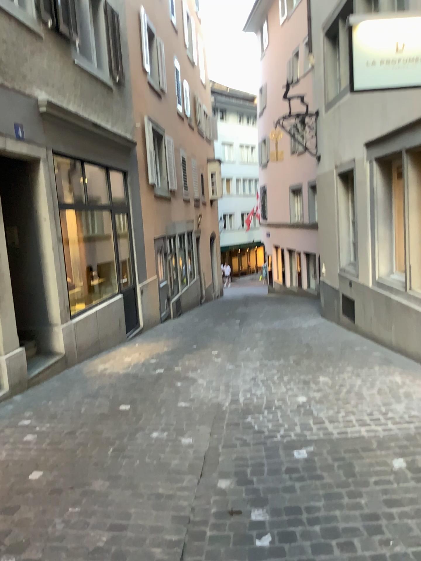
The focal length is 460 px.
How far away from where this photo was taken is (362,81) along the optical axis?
3918 millimetres

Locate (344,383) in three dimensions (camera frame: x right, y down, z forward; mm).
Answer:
(1267, 1027, 4367)

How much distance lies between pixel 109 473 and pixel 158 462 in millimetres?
308

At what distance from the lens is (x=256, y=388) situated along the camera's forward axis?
447cm

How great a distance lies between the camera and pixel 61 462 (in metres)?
3.01

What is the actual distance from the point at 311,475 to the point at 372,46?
3285 mm

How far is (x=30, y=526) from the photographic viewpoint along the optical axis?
230 centimetres

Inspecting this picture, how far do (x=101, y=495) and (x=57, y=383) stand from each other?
255cm

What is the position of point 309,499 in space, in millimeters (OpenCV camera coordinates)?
(519, 1174, 2418)

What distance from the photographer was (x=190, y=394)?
4.37 meters

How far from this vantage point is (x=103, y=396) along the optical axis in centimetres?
436

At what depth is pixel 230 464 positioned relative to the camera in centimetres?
289

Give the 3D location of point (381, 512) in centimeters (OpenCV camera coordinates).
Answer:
(83, 115, 225)

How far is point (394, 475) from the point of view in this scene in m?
2.59

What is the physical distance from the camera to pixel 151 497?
8.34 ft
